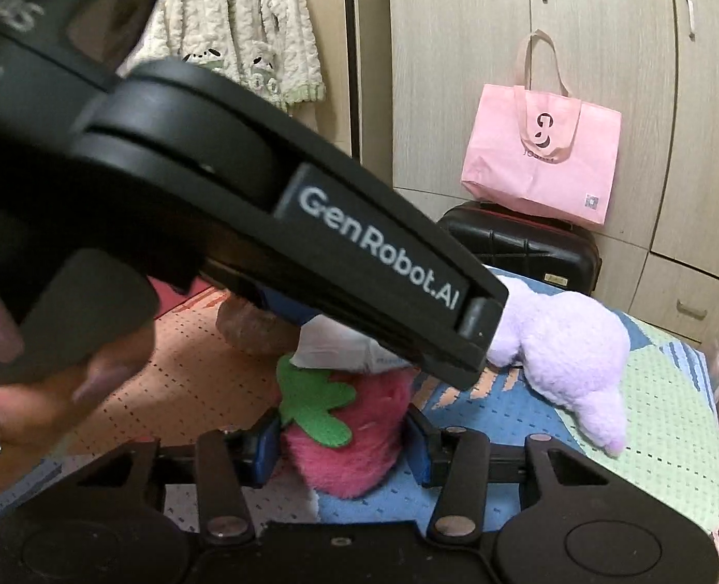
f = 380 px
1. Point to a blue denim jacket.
not in view
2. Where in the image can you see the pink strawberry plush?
column 347, row 435
